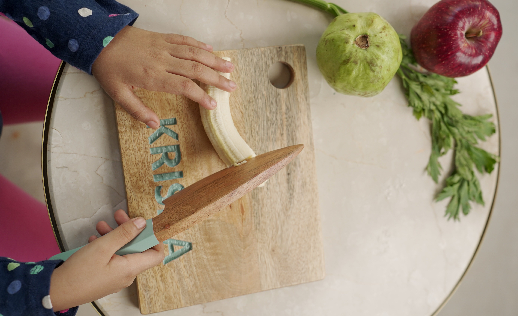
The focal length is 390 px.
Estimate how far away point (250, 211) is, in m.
0.45
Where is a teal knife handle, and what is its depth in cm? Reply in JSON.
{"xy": [127, 248], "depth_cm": 38.0}
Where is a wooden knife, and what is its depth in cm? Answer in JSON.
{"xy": [205, 198], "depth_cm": 36.8}
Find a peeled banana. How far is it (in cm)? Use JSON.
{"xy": [224, 127], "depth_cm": 42.3}
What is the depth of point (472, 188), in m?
0.52
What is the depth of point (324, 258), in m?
0.49
